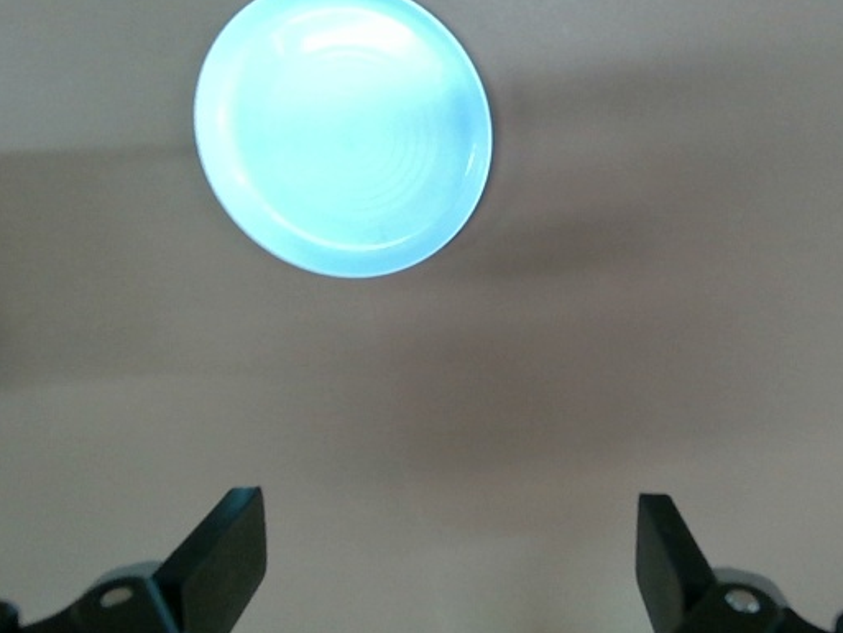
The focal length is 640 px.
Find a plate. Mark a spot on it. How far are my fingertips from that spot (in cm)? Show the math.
Where the fingertips would meet: at (456, 508), depth ~ 16.4 cm
Plate: at (342, 114), depth ~ 41.1 cm
Ahead = object depth - fingertip depth = 41.1 - 16.4 = 24.7 cm
Right of the fingertips ~ -9.0 cm
Down from the fingertips ~ -16.5 cm
Straight-line distance = sqrt(ahead**2 + right**2 + down**2) = sqrt(24.7**2 + (-9.0)**2 + (-16.5)**2) = 31.0 cm
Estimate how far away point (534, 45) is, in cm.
39.7
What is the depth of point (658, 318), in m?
0.463
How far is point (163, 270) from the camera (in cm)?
45.3
